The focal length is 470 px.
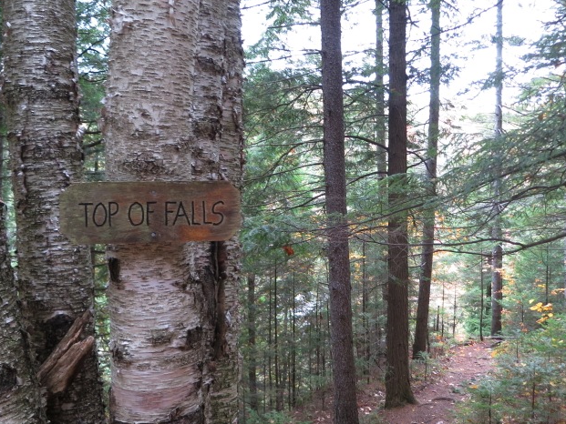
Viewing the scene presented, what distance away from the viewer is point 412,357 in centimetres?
1389

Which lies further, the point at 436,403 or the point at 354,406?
the point at 436,403

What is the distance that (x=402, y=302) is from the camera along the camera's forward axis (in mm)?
9595

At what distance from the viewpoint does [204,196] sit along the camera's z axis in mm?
1859

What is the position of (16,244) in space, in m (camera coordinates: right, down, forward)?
(-1.43, 0.18, 2.82)

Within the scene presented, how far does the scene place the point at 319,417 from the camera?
1162 cm

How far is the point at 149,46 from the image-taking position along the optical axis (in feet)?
6.31

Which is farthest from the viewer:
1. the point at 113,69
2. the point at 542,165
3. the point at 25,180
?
the point at 542,165

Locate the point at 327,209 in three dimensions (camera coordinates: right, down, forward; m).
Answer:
(0.82, -0.04, 8.29)

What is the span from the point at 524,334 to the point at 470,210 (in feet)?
16.0

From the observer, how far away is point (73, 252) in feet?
9.34

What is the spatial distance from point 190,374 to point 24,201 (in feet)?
4.91

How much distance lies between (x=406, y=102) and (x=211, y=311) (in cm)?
786

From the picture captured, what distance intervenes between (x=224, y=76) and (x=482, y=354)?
16180 mm

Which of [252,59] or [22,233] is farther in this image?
[252,59]

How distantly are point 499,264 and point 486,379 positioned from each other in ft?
43.0

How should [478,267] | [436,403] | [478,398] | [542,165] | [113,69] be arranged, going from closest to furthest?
[113,69]
[542,165]
[478,398]
[436,403]
[478,267]

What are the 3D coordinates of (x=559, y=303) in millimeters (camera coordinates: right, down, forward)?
(10377, 3452, 16487)

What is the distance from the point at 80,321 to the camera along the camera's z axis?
109 inches

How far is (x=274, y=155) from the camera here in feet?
33.7

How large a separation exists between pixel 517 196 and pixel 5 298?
3922mm

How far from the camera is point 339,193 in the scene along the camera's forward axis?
8242 mm
